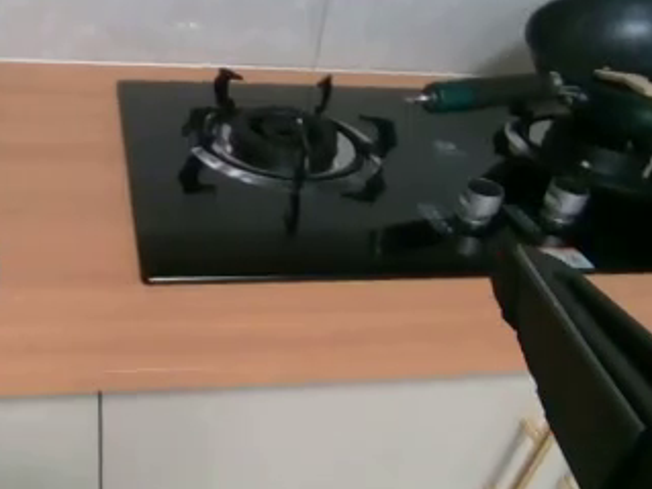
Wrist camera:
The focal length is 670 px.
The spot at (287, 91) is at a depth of 32.8 inches.
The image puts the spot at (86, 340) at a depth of 16.4 inches.
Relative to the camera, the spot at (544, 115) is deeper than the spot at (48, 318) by 15.7 inches.
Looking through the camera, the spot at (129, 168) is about 24.0 inches away.
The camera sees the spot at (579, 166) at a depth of 27.7 inches.
